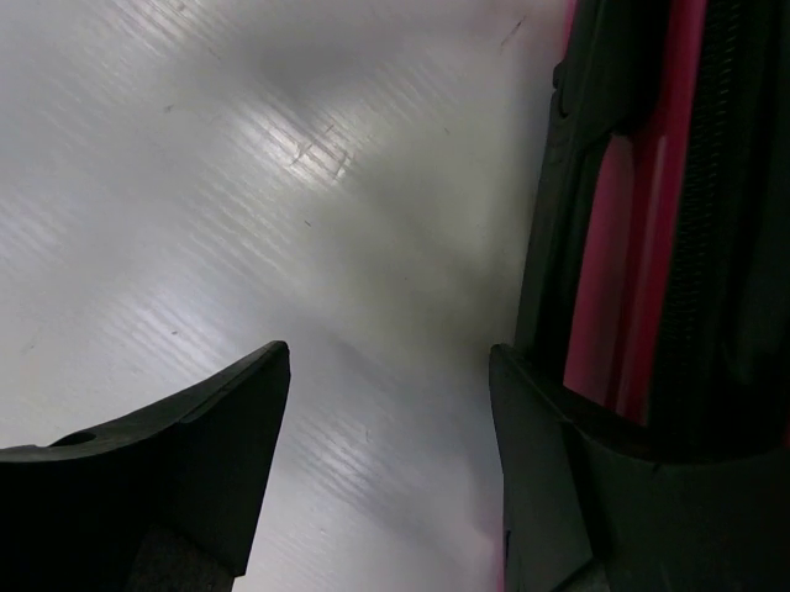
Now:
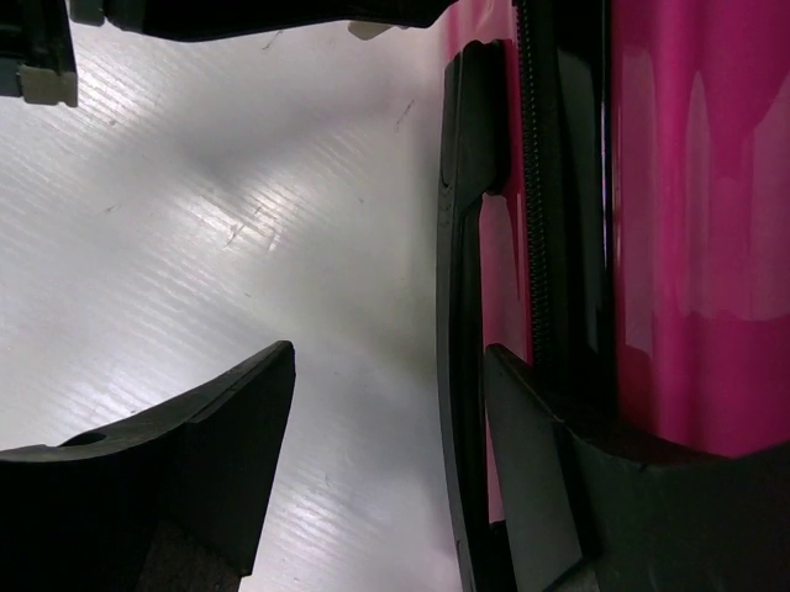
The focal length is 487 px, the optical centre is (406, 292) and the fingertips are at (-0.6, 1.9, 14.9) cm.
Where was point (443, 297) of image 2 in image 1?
[539, 248]
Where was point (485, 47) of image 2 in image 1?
out of view
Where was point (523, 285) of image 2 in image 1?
[652, 253]
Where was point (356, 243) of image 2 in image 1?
[434, 179]
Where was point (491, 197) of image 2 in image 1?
[618, 138]
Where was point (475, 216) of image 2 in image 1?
[598, 157]
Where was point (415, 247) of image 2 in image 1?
[504, 191]
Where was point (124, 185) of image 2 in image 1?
[187, 82]
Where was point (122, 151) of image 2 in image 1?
[189, 41]
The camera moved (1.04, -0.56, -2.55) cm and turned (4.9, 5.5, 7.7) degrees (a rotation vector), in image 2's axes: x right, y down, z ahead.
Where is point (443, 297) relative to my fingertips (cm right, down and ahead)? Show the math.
In image 1: (539, 248)
Lens distortion: small
Without the rotation = (539, 248) rotated by (-4.9, -5.5, -7.7) degrees = (485, 276)
Shift in x = 485 − 443 = 42 px
Pixels from centre = 485 − 406 = 79 px
Depth = (focal length × move right − pixels from centre × move ahead) ÷ shift = (487 × 1.04 − 79 × (-2.55)) ÷ 42 = (506.48 − (-201.45)) ÷ 42 = 707.93 ÷ 42 = 16.9 cm
Right of the camera = (x − centre x) × depth ÷ focal length = (443 − 406) × 16.9 ÷ 487 = 1.3 cm
Down from the camera = (y − centre y) × depth ÷ focal length = (297 − 292) × 16.9 ÷ 487 = 0.2 cm
Offset = (right, down, depth) − fingertips = (1.3, 0.2, 16.9) − (-0.6, 1.9, 14.9) = (1.9, -1.7, 2.0) cm
Between the fingers? no
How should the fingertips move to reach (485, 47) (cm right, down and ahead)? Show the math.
In image 1: out of view, so can't triangulate
Depth ≈ 14.8 cm
Right of the camera = (x − centre x) × depth ÷ focal length = (485 − 406) × 14.8 ÷ 487 = 2.4 cm
Down from the camera = (y − centre y) × depth ÷ focal length = (47 − 292) × 14.8 ÷ 487 = -7.4 cm
Offset = (right, down, depth) − fingertips = (2.4, -7.4, 14.8) − (-0.6, 1.9, 14.9) = (3.0, -9.3, -0.1) cm
Between the fingers? no
